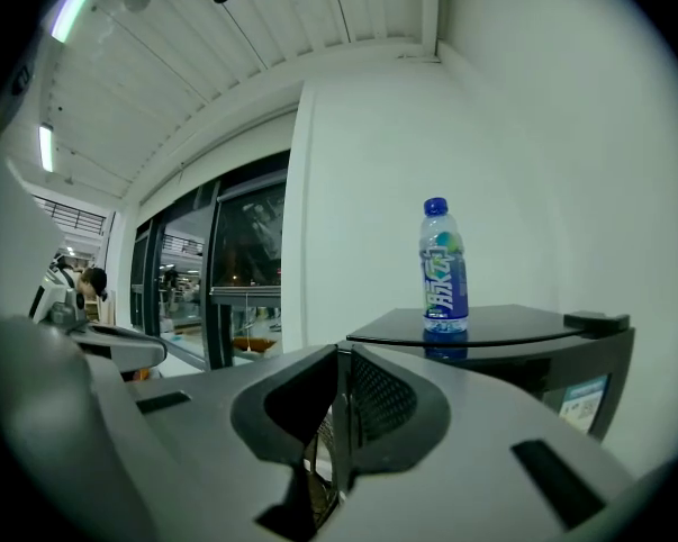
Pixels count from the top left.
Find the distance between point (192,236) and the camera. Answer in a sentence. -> In camera coordinates, point (192,236) has a depth of 1.492 meters.
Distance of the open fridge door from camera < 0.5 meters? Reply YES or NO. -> The camera can't see the open fridge door from here.
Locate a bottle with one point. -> (444,271)
